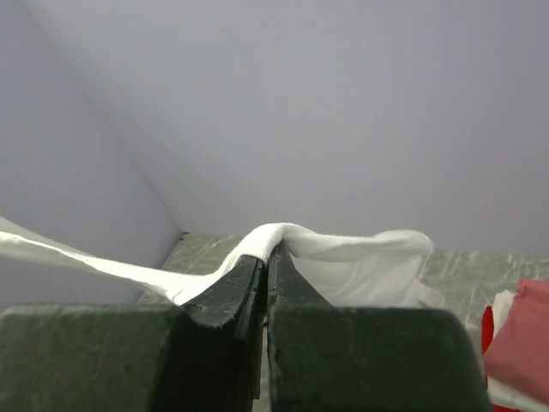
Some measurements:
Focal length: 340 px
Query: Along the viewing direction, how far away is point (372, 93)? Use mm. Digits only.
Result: 623
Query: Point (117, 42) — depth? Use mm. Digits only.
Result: 744
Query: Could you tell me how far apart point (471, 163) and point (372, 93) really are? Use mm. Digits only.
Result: 237
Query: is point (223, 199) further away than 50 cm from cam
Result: yes
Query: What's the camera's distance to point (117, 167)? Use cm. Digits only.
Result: 97.4
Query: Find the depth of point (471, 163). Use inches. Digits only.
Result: 25.5
